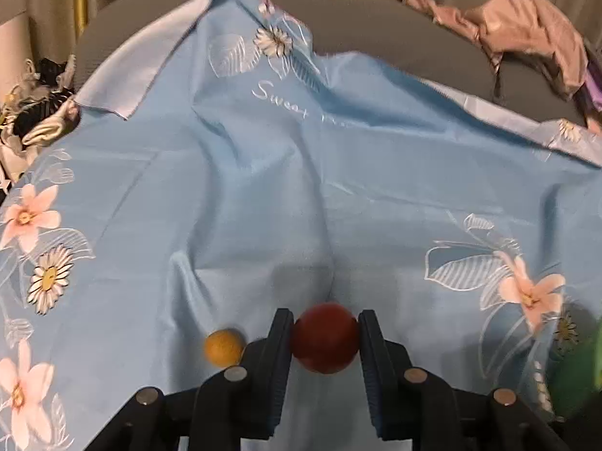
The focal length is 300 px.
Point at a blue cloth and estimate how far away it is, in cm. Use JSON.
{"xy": [235, 175], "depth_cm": 29.4}
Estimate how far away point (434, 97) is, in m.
0.405
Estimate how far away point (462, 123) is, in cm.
44.3
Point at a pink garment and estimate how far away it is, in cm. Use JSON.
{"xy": [482, 24], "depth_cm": 37.3}
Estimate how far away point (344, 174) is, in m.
0.331
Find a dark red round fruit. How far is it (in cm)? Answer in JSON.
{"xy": [324, 339], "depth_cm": 10.9}
